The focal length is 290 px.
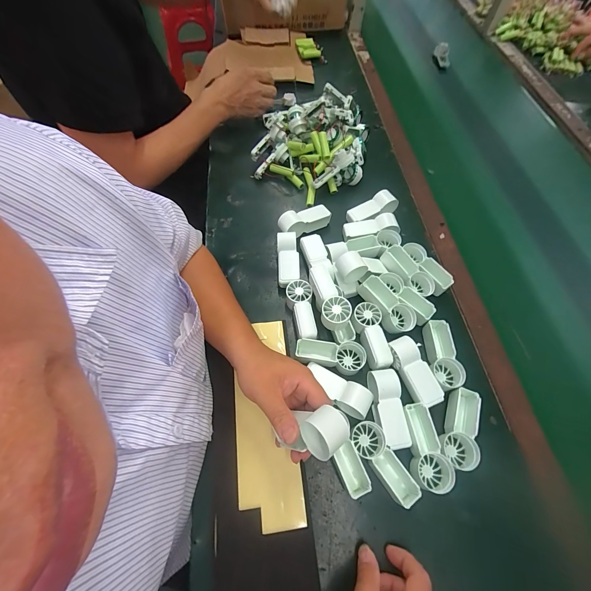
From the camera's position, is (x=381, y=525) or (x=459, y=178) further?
(x=459, y=178)

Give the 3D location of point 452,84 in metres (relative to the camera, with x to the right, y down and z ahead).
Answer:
(0.433, -0.583, 0.807)

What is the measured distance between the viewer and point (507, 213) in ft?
2.131

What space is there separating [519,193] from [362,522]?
744 mm

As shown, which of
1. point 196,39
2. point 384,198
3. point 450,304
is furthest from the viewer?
point 196,39

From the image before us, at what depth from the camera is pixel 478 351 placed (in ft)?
1.420

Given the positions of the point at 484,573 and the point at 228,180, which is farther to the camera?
the point at 228,180

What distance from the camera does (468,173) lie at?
2.561 ft

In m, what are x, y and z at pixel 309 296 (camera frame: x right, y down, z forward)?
(0.020, 0.002, 0.434)

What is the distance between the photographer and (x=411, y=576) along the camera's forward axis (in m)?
0.278

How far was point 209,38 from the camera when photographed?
1.888 meters

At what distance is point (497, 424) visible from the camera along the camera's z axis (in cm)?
37.9

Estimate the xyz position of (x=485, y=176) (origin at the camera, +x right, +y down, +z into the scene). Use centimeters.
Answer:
(48.5, -30.4, 74.6)

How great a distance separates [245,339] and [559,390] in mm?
547

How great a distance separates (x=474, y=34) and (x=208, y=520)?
148.2cm

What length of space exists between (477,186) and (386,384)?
0.633 meters

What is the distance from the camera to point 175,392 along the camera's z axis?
0.283 m

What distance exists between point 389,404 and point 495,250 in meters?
0.457

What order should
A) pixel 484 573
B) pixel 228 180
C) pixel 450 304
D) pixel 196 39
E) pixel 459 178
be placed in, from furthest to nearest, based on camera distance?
1. pixel 196 39
2. pixel 459 178
3. pixel 228 180
4. pixel 450 304
5. pixel 484 573

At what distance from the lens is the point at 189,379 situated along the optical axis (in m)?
0.315

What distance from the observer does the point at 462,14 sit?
3.452 ft

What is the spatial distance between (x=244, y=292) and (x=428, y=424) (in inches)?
12.42

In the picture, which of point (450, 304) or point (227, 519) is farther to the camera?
point (450, 304)
